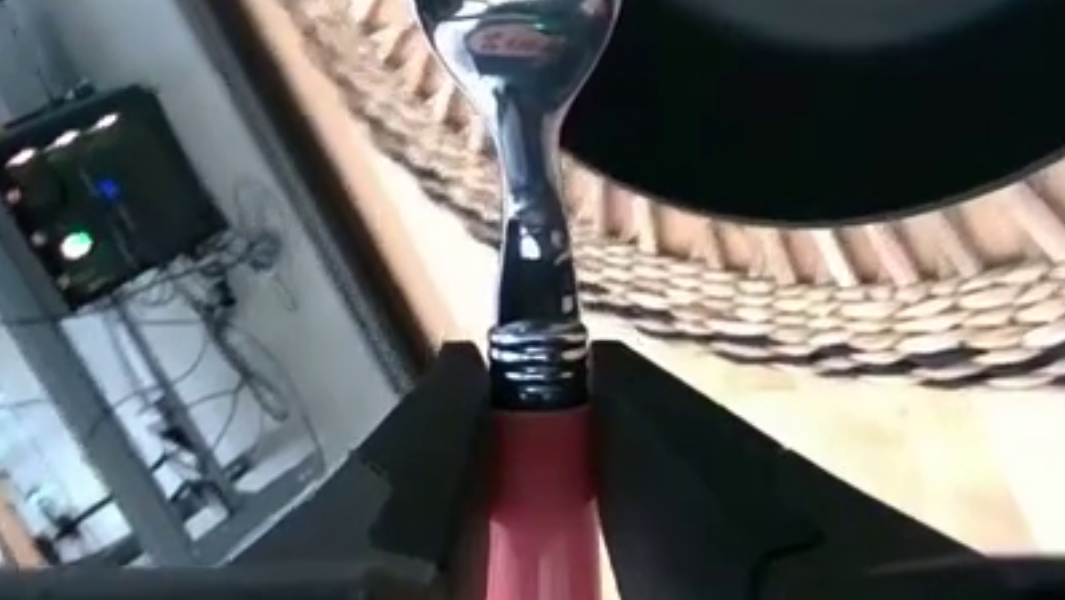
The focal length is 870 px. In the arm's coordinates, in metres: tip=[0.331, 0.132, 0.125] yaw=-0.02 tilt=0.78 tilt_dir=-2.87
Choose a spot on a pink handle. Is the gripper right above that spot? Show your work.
Pink handle: at (541, 547)
Going straight down, the gripper lands at: (809, 155)
Gap right in the picture ≈ 0.016 m (as if seen from straight overhead; perspective puts the point's pixel left of the landing spot)
Gap up in the picture ≈ -0.004 m
Picture right, in the arm's axes = (cos(yaw), sin(yaw)) = (cos(-0.02), sin(-0.02)) = (1.000, -0.020)
Picture up, in the arm's axes = (-sin(yaw), cos(yaw)) = (0.020, 1.000)
Move = gap right × picture right + gap up × picture up = 0.016 × (1.000, -0.020) + (-0.004) × (0.020, 1.000) = (0.016, -0.004) m
Target = tip + move = (0.331, 0.132) + (0.016, -0.004) = (0.347, 0.128) m
Length of the move = √(0.016² + (-0.004)²) = 0.016 m
Lined up (within 0.02 m)? 0.016 < 0.02, so yes
